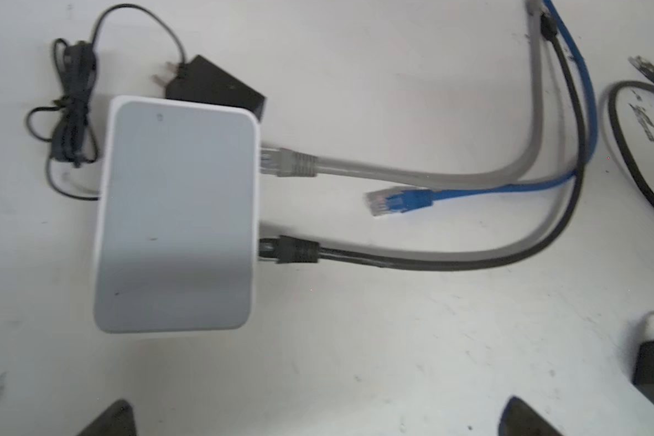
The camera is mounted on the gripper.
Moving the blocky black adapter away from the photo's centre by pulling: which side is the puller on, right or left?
Left.
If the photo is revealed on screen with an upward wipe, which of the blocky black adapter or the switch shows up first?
The switch.
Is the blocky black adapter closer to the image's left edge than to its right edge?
Yes.
